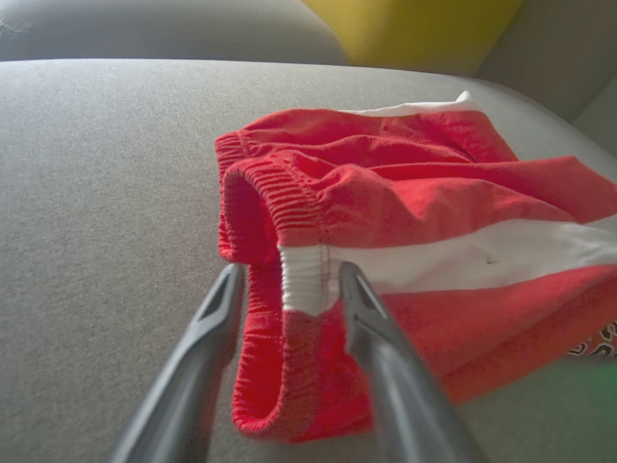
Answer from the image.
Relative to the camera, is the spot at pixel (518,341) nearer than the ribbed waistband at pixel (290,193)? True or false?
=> False
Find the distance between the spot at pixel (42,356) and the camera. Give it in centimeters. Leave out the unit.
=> 11.1
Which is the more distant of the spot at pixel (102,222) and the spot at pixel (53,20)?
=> spot at pixel (53,20)
